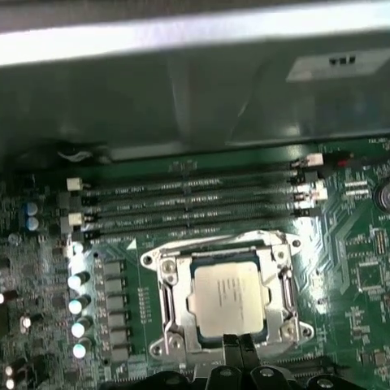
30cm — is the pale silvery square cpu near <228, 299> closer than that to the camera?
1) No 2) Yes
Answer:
2)
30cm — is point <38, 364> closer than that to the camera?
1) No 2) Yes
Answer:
2)
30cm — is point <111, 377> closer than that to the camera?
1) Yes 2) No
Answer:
1)
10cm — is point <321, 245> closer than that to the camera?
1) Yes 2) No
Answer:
2)
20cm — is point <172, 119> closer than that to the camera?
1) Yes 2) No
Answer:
1)
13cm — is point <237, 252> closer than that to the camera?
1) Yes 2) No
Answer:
2)
